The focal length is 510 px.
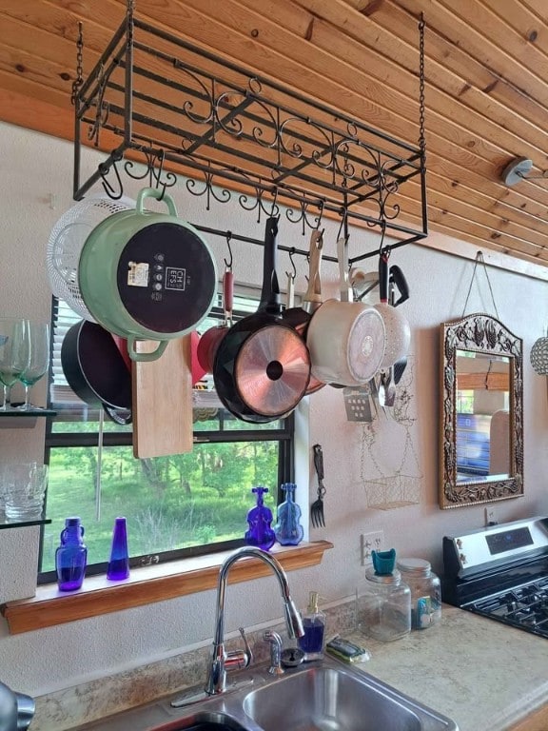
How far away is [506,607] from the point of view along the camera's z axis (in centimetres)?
188

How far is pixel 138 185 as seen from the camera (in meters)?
1.39

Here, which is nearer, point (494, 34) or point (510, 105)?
point (494, 34)

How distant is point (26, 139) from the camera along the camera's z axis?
123cm

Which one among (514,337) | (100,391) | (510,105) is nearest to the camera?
(100,391)

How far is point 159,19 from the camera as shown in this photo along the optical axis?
43.5 inches

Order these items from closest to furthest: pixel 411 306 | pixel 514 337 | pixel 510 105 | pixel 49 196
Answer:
pixel 49 196, pixel 510 105, pixel 411 306, pixel 514 337

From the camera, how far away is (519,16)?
4.06ft

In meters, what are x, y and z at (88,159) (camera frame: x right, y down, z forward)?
(-0.48, -0.53, 1.32)

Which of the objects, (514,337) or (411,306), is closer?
(411,306)

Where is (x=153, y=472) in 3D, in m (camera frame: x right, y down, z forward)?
(-0.35, 0.31, 1.49)

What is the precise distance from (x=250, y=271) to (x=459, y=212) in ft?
3.31

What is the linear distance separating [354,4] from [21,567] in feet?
4.83

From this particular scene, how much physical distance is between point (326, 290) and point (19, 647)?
1.33 metres

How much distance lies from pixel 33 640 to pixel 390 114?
1659mm

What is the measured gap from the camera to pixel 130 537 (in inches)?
56.2

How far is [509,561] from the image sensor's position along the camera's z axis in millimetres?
2107

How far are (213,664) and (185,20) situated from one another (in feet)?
4.93

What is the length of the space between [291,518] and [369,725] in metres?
0.57

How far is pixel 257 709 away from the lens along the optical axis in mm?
1311

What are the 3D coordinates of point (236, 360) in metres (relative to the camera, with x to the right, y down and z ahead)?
(-0.07, -0.01, 0.99)

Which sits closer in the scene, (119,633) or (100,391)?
(100,391)

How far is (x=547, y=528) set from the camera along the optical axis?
7.67ft
